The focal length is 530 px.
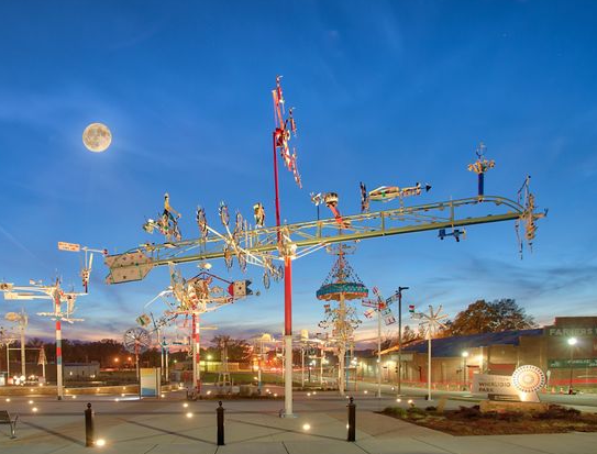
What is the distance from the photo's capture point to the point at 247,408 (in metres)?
24.4

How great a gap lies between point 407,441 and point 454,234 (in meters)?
7.38

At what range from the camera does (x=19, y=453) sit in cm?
1312

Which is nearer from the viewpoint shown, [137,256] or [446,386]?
[137,256]

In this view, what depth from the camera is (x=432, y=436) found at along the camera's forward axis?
49.2 ft

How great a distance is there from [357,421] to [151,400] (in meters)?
16.7

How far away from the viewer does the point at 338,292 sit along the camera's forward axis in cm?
4662

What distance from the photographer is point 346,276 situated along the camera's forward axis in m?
50.0

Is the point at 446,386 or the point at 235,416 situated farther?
the point at 446,386

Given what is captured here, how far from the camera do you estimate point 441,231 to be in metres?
18.8

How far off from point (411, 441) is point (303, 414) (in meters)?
7.33

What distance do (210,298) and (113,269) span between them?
1427 cm

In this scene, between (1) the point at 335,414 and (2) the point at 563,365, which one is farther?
(2) the point at 563,365

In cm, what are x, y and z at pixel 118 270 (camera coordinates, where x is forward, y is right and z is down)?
(2531, -851, 208)

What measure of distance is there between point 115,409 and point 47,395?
17.1 m

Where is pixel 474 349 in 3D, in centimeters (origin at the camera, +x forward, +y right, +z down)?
(5532, 1836, 1274)

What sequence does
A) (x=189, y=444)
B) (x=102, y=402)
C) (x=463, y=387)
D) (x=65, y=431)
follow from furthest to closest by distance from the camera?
(x=463, y=387)
(x=102, y=402)
(x=65, y=431)
(x=189, y=444)

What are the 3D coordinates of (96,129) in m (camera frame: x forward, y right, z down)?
(23.74, -8.94, -4.32)

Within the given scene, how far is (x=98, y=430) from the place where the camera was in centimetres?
1696

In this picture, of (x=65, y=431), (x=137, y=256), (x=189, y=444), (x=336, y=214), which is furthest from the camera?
(x=137, y=256)

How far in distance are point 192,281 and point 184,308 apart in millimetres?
2378

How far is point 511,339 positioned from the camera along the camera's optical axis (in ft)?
173

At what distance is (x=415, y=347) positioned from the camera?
68958 millimetres
